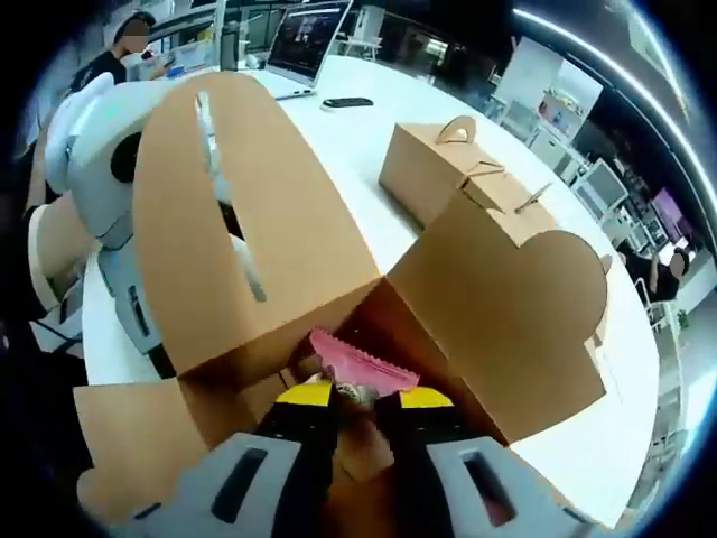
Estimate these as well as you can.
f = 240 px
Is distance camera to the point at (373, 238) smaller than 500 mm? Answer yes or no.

Yes

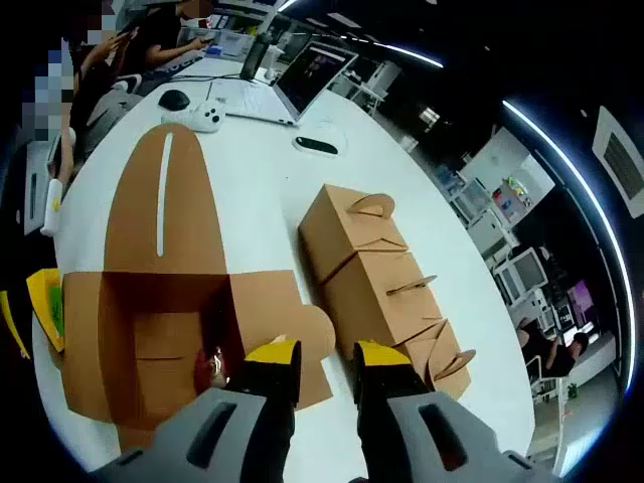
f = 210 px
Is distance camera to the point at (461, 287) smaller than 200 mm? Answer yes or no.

No

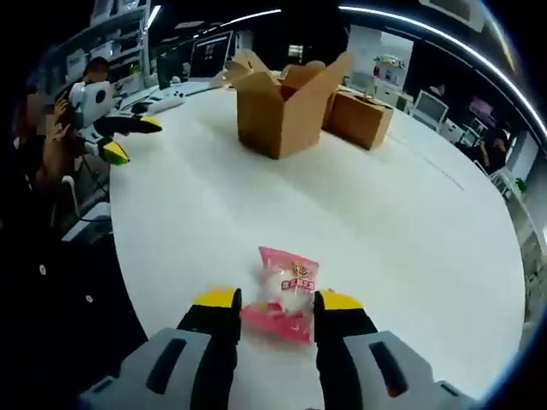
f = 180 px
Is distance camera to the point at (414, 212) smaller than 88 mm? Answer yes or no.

No

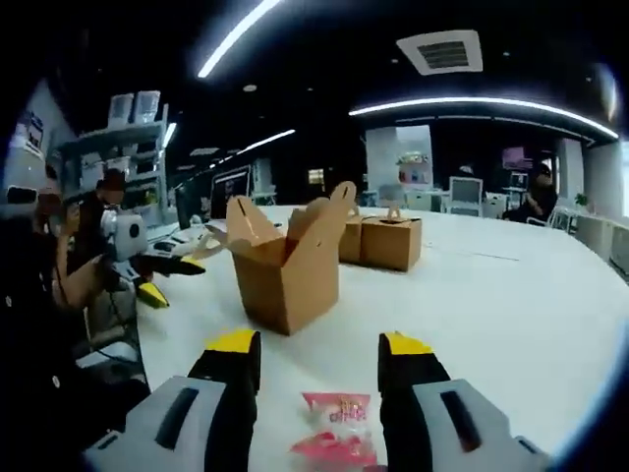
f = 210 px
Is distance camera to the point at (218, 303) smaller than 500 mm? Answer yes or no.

Yes

